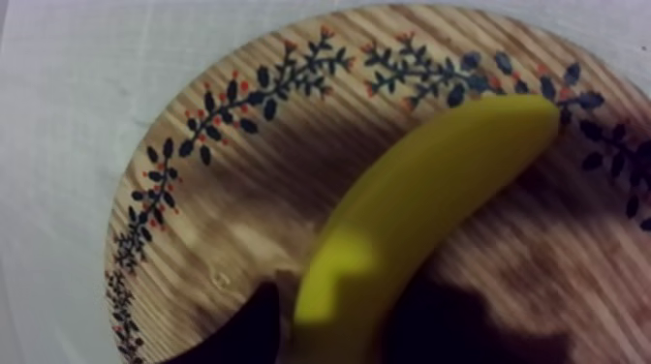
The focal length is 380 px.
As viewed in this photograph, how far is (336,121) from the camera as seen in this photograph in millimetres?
136

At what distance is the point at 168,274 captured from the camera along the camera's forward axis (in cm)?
17.7

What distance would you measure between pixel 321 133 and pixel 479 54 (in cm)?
6.4

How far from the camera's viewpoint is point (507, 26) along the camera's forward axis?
106 mm

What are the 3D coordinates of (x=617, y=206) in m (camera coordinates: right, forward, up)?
(0.104, 0.103, -0.007)

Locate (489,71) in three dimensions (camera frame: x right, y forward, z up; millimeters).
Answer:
(55, 112, 38)

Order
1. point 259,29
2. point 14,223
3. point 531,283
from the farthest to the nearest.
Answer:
point 14,223
point 259,29
point 531,283

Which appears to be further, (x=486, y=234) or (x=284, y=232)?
(x=284, y=232)

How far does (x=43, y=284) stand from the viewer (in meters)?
0.256

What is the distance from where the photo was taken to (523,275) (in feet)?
0.409

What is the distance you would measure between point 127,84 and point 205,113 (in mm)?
70

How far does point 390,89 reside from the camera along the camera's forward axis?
0.415 ft

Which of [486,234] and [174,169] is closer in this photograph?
[486,234]

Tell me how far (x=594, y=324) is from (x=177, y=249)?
191 millimetres

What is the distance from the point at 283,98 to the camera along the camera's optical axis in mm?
140

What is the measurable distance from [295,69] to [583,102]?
105 mm

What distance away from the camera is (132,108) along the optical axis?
0.181 m

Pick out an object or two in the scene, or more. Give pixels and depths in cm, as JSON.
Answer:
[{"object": "wooden board", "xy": [223, 203], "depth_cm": 16.0}]
